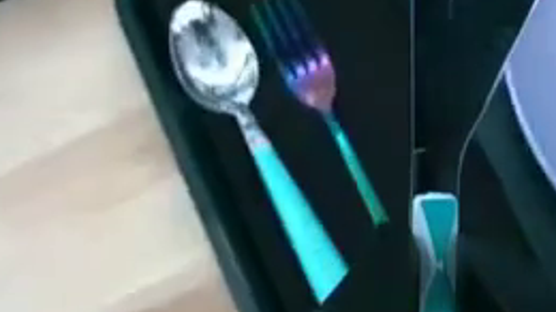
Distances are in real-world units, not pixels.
The straight-line distance between the point at 403,122 and the point at 210,263 is twelve centimetres.
Taking depth into account, the point at 157,16 and the spoon @ 242,114 are seven centimetres apart.
Of the spoon @ 242,114 and the point at 11,33, the one with the larger depth is the point at 11,33.
The photo places the point at 137,195 at a depth of thirty-eight centimetres.
Judging by eye, the point at 403,122 is thirty-four centimetres from the camera.
The real-world distance between the point at 11,33 and the point at 165,142 is approximately twelve centimetres.
Looking through the camera, the point at 317,189 is about thirty-five centimetres away.
Straight-line distance, the point at 137,195 to the point at 317,189: ten centimetres.
